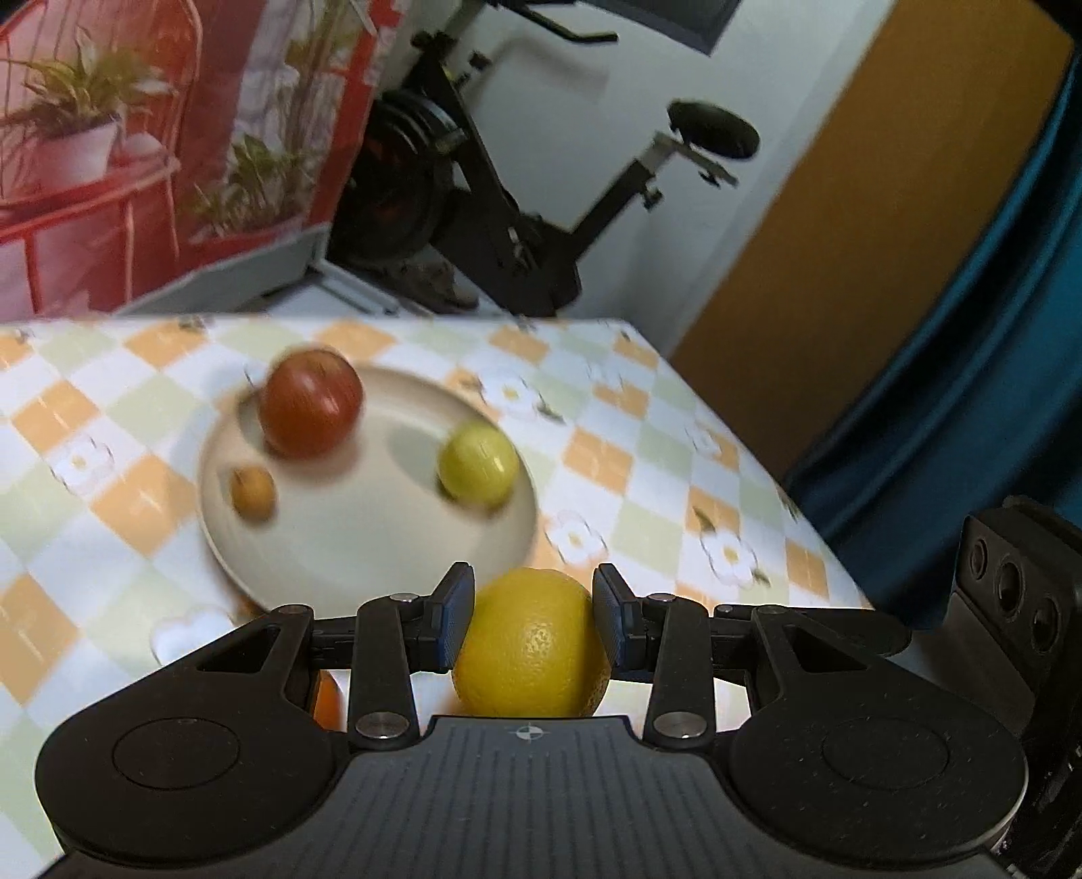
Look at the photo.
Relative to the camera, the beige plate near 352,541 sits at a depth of 26.0cm.
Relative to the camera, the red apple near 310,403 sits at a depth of 25.0cm.
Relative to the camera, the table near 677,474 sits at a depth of 42.5cm.
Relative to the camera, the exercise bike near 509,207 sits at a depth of 94.3cm.
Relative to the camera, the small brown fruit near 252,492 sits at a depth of 23.2cm.
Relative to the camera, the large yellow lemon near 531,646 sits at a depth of 14.2cm.
